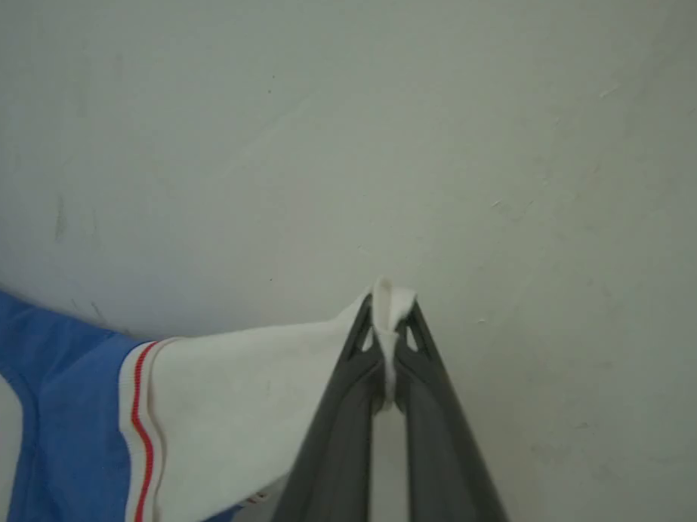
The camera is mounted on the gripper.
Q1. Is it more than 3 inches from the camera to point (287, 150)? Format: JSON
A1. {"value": true}

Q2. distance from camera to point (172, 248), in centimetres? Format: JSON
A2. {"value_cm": 19.4}

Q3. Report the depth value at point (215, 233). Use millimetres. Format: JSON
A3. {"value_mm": 185}

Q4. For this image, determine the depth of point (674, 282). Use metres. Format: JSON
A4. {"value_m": 0.149}

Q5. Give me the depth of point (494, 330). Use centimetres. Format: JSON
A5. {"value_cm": 17.8}

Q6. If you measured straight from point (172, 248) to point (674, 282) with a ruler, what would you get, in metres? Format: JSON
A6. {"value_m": 0.235}

